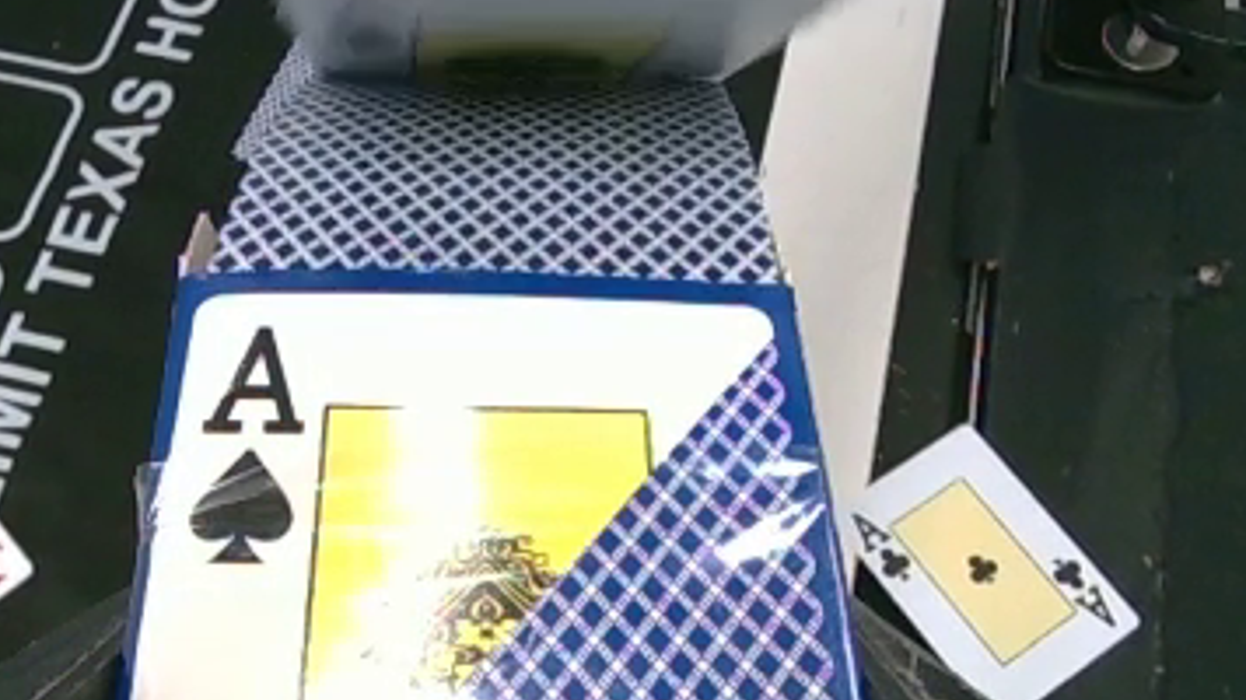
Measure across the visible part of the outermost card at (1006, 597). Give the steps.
Physical size ≈ 8.6 cm
Opposite edges: (900, 466), (1068, 673)
Apparent size = √((1068 - 900)² + (673 - 466)²) = 267 px
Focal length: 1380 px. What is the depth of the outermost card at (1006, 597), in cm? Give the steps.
Distance from the camera = focal length × physical size / apparent size = 1380 × 8.6 / 267 = 44.4 cm
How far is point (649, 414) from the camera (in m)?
0.133
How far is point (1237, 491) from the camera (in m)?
0.467
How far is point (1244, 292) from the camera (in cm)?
49.9
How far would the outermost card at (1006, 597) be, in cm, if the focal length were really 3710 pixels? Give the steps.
Distance from the camera = focal length × physical size / apparent size = 3710 × 8.6 / 267 = 119.5 cm
